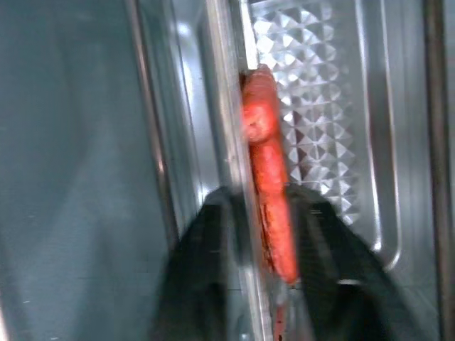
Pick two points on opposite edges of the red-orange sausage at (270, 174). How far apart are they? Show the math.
True size ≈ 1.2 cm
Opposite edges: (254, 177), (287, 173)
Apparent size = √((287 − 254)² + (177 − 173)²) = 33 px
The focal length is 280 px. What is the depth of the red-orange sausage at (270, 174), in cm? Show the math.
Distance = focal length × true size / apparent size = 280 × 1.2 / 33 = 10.2 cm
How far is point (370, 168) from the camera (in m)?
0.216
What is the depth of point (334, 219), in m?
0.076
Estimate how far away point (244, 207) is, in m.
0.091
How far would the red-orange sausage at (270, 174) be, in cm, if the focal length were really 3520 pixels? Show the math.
Distance = focal length × true size / apparent size = 3520 × 1.2 / 33 = 128.0 cm
